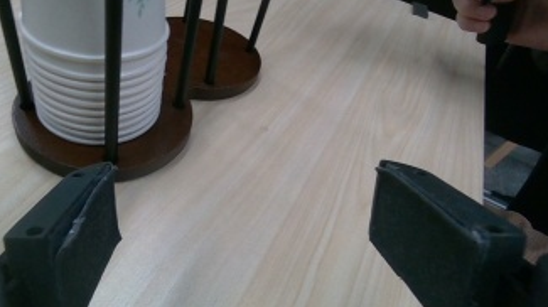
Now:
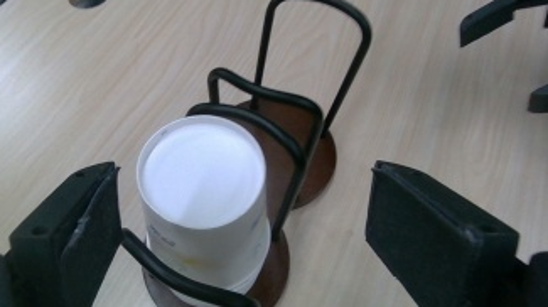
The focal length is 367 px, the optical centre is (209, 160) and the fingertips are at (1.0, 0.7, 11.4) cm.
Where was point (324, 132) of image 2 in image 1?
[250, 47]
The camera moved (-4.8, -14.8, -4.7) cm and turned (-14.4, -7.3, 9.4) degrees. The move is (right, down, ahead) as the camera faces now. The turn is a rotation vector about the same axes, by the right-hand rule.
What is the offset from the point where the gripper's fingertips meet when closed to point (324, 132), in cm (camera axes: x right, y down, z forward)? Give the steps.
Same point in image 1: (250, 47)
Lens distortion: small
Without the rotation = (250, 47) rotated by (14.4, 7.3, -9.4) degrees = (276, -79)
Parallax in y = -79 - 132 = -211 px
Pixels from centre = -79 - 160 = -239 px
Depth = (focal length * move down - pixels from centre * move ahead) / parallax = (367 * (-14.8) - (-239) * (-4.7)) / (-211) = (-5431.6 - 1123.3) / (-211) = -6554.9 / (-211) = 31.1 cm
Right of the camera = (x - centre x) * depth / focal length = (324 - 209) * 31.1 / 367 = 9.7 cm
Down from the camera = (y - centre y) * depth / focal length = (132 - 160) * 31.1 / 367 = -2.4 cm
From the fingertips = (right, down, depth) - fingertips = (9.7, -2.4, 31.1) - (1.0, 0.7, 11.4) = (8.7, -3.1, 19.7) cm
Would the fingertips close on that exact spot? no
